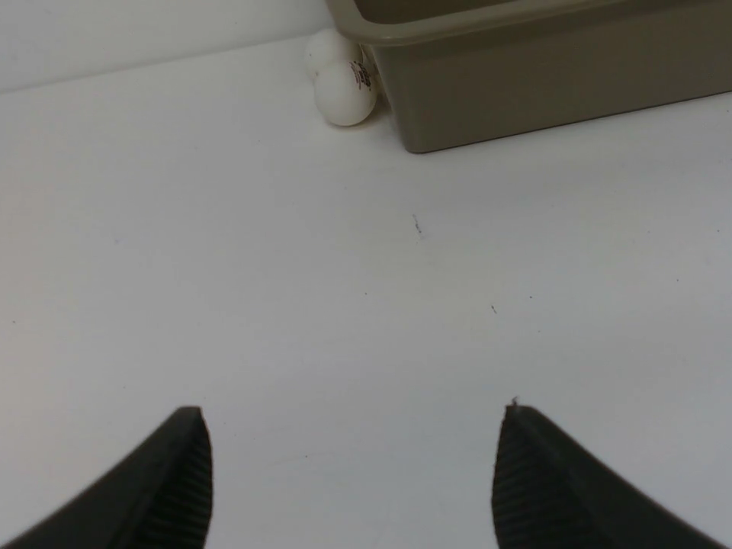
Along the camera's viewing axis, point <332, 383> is 310 mm out.
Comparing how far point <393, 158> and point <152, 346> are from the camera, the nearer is point <152, 346>.
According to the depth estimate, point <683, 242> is 346 mm from the camera.
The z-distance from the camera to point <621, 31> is 371 mm.
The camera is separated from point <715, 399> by 284 mm.
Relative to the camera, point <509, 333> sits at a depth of 321 mm.
